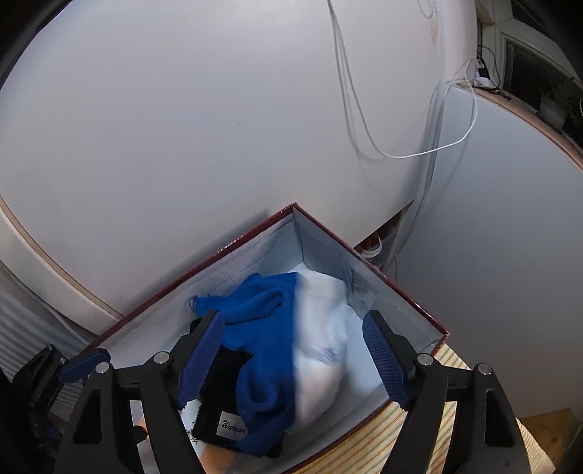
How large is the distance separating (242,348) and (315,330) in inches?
2.67

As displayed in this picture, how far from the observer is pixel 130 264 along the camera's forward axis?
0.171m

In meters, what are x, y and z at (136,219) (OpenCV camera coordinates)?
(-0.129, -0.028, 0.153)

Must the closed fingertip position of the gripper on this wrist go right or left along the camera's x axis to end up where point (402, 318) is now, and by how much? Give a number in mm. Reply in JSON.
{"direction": "right", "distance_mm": 87}

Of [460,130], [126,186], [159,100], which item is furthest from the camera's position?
[460,130]

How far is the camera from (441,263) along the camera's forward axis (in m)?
0.529

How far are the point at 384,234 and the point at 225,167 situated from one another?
536 mm

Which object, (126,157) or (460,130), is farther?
(460,130)

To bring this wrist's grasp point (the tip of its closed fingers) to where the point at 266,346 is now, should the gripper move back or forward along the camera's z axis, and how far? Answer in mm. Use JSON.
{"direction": "forward", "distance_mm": 44}

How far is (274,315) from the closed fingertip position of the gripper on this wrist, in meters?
0.064

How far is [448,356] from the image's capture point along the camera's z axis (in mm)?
189

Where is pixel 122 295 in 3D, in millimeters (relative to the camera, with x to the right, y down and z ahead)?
(-176, 44, 182)

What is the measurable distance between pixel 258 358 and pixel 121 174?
180 millimetres

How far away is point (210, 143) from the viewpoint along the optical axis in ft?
0.512

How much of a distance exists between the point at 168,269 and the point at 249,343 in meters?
0.111

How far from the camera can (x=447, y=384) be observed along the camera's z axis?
5.7 centimetres

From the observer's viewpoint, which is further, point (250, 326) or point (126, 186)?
point (250, 326)

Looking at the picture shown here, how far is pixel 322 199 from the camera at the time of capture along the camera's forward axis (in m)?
0.288

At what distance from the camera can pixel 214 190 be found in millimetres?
187

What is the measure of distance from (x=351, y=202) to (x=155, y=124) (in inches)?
11.31

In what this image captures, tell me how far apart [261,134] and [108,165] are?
0.130m

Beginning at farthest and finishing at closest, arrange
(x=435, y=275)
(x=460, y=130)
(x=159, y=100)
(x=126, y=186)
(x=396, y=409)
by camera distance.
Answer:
(x=435, y=275), (x=460, y=130), (x=396, y=409), (x=126, y=186), (x=159, y=100)

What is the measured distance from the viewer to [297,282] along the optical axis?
0.673ft

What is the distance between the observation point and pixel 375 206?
39.3 cm

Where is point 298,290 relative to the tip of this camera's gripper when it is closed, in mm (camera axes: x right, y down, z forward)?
(5, -4, 67)

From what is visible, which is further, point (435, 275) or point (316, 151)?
point (435, 275)

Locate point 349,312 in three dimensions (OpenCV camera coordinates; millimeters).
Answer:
(65, 67, 242)
